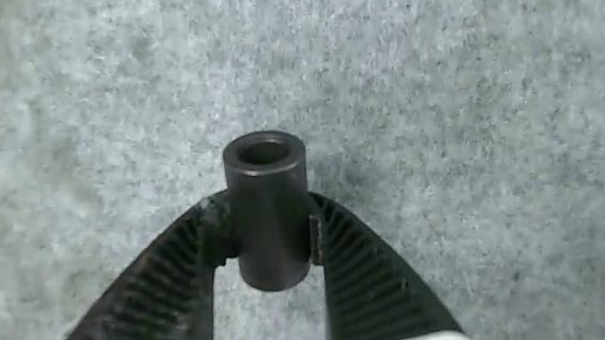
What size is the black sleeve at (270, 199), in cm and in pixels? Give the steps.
True span ≈ 4.1 cm
Edge pixels: (260, 132), (285, 289)
Span in pixels = sqrt((285 - 260)^2 + (289 - 132)^2) = 159 px
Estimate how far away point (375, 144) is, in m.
0.14
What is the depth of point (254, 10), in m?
0.14
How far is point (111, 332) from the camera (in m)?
0.09
